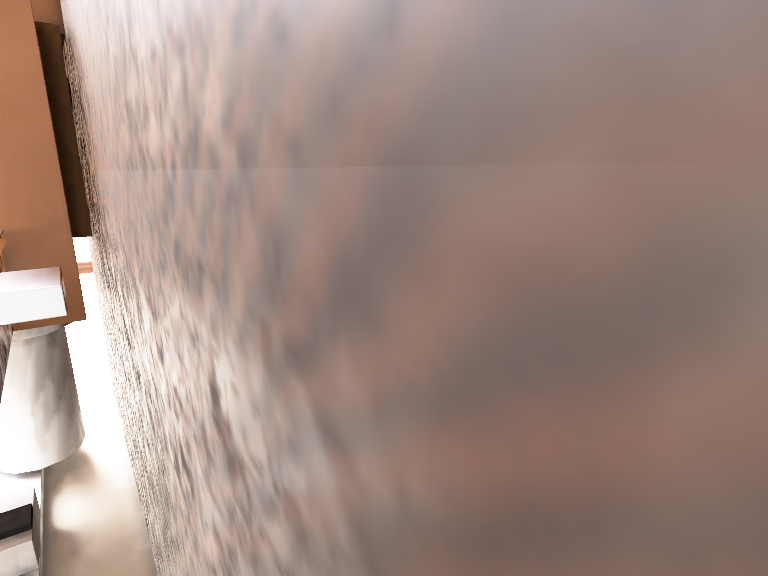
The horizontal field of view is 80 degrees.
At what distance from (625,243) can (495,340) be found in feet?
0.098

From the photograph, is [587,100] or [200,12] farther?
[200,12]

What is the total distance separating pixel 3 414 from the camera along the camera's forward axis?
4.488 feet

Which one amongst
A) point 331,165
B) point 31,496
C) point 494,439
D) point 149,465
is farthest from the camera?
point 31,496

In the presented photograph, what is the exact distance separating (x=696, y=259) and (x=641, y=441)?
2.7 cm

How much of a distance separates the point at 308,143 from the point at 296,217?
0.99 inches

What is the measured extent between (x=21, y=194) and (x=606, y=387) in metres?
1.107

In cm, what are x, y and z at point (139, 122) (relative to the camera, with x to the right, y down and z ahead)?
(-20.2, -13.7, 37.6)

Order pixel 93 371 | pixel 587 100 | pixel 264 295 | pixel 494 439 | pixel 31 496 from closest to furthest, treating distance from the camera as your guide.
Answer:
pixel 587 100
pixel 494 439
pixel 264 295
pixel 31 496
pixel 93 371

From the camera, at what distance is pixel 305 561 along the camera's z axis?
0.192 metres

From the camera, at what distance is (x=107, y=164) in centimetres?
66.1

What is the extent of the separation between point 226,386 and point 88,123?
833 mm

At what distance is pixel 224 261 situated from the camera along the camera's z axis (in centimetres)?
22.7

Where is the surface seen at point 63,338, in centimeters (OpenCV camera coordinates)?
(-104.1, 16.4, 147.7)

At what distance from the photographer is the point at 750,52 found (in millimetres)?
48

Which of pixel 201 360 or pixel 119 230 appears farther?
pixel 119 230

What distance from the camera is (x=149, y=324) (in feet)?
1.725

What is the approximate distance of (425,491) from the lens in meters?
0.111

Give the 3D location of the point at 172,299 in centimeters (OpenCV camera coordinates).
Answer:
(-17.2, 0.9, 37.1)

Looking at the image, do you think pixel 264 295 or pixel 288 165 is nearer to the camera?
pixel 288 165

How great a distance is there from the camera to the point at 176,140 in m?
0.275

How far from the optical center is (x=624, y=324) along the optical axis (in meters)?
0.064

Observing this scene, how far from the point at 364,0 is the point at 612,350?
9.0 centimetres
